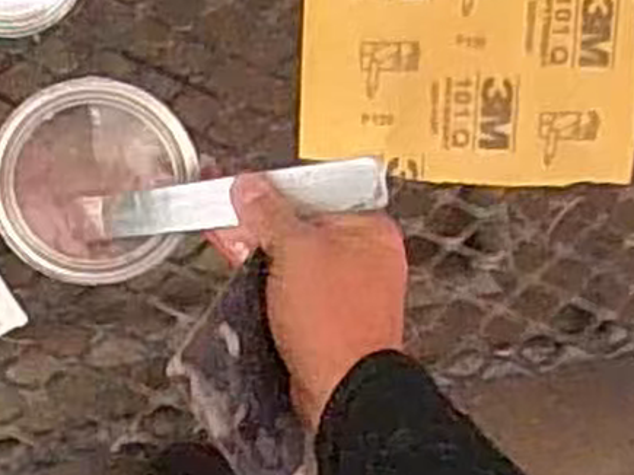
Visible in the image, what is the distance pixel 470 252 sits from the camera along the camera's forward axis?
0.752m

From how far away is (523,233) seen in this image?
75.6cm

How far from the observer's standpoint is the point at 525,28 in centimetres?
72.8

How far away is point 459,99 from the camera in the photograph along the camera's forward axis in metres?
0.735

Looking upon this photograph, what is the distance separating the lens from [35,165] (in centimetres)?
62.6

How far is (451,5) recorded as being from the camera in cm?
72.3

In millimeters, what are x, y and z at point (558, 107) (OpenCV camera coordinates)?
(159, -86, 740)

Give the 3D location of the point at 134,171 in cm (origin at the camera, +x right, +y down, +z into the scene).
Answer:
(-10.5, -3.8, 64.7)

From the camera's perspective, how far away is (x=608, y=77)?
73.8 cm

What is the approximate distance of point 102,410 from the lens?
2.369 feet

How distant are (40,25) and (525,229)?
1.114 ft

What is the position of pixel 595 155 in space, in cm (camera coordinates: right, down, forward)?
(18.6, -5.5, 75.0)

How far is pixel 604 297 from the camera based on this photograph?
0.770 metres
